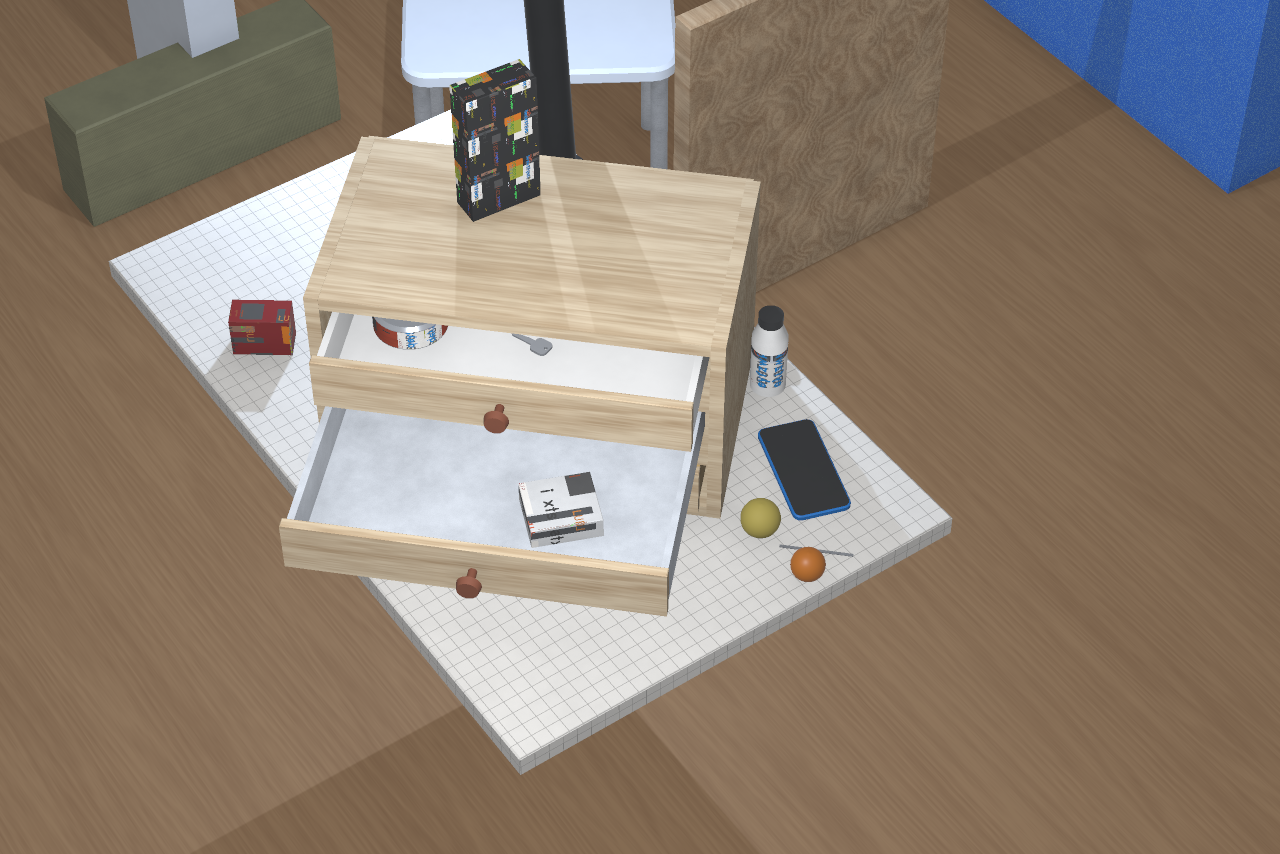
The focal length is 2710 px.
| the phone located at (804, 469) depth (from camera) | 315 cm |
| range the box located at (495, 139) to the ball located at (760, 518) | 52 cm |
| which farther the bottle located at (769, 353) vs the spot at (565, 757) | the spot at (565, 757) |
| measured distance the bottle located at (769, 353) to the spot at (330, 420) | 53 cm |
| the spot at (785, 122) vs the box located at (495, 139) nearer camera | the box located at (495, 139) |
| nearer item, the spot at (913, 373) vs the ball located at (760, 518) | the ball located at (760, 518) |
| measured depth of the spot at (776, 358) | 320 cm |
